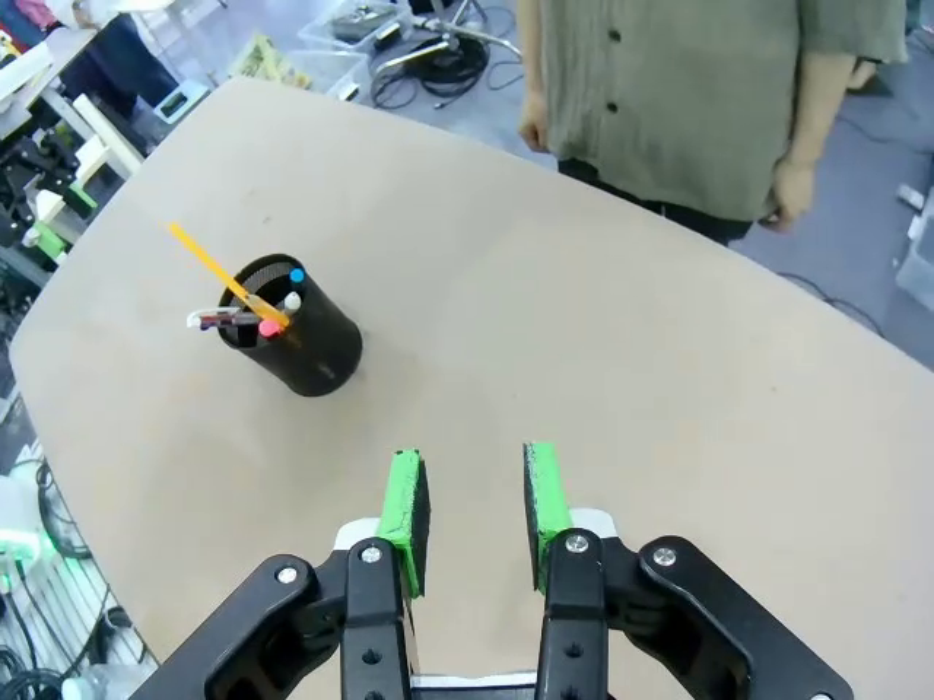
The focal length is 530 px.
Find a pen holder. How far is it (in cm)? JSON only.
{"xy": [315, 353], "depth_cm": 38.8}
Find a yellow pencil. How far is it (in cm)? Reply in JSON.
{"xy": [267, 312], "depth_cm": 33.4}
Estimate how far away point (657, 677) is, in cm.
29.2
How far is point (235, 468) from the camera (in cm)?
42.6
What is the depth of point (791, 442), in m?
0.331
